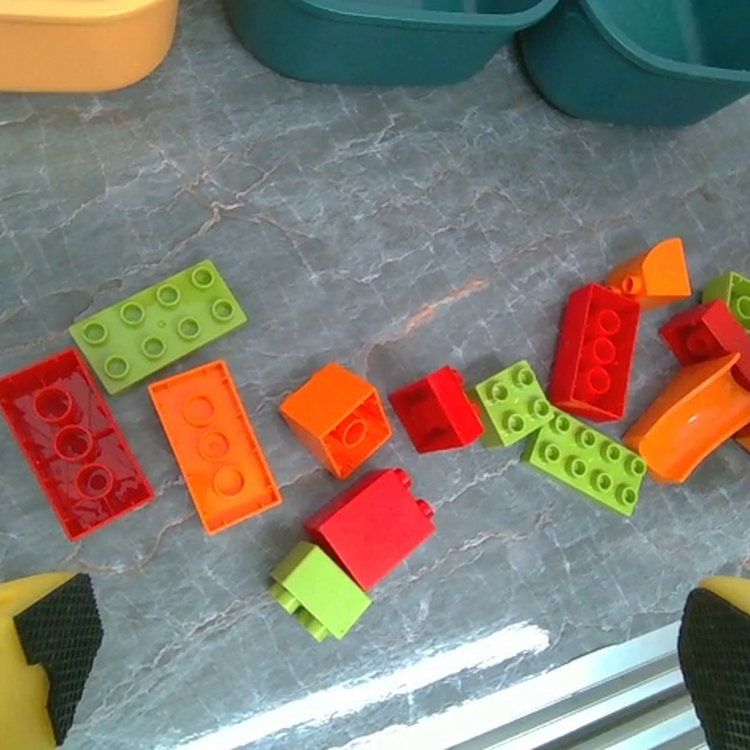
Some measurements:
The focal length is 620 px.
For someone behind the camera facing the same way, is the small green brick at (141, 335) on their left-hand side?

yes

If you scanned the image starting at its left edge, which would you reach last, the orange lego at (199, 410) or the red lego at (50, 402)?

the orange lego

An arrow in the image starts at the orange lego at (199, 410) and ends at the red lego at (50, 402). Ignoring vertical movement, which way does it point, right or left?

left

